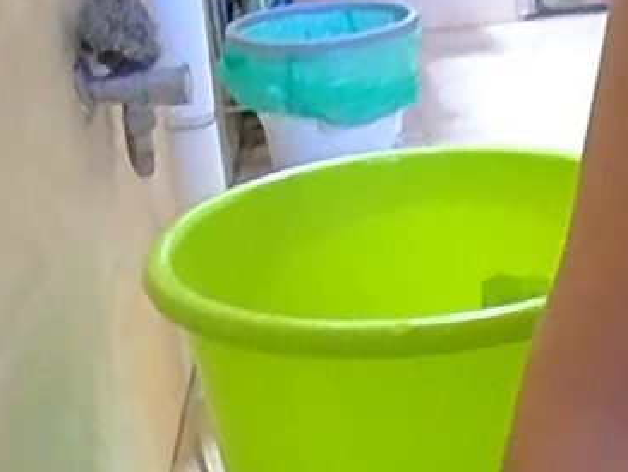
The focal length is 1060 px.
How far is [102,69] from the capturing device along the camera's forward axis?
31.07 inches

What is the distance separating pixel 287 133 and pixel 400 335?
0.907 m

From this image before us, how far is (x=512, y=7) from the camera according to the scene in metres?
2.654

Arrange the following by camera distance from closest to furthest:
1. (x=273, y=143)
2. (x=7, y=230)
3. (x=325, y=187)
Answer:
(x=7, y=230)
(x=325, y=187)
(x=273, y=143)

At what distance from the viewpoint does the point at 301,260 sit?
69.7 cm

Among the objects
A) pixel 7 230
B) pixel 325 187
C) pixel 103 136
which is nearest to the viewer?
pixel 7 230

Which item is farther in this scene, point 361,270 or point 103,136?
point 103,136

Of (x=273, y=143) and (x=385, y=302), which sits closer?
(x=385, y=302)

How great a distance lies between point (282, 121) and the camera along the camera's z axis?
138.0 cm

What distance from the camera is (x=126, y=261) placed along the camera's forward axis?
0.897 metres

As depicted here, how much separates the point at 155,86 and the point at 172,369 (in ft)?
1.161

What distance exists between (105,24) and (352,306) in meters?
0.277

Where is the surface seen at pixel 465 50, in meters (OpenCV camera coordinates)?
(0.346, -0.423, 2.393)

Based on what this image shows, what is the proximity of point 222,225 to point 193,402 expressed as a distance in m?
0.396

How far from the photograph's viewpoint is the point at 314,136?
4.539 ft

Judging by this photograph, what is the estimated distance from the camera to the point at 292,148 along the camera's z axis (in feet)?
4.510

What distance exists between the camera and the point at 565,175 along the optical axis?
2.516 feet

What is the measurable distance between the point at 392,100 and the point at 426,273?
728 mm

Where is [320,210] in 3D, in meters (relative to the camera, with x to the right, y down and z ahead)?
(0.004, -0.017, 0.711)

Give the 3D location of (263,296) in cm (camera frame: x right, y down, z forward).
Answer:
(-3.2, 3.8, 67.9)

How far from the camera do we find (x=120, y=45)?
78.4 cm

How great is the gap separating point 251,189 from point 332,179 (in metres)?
0.059
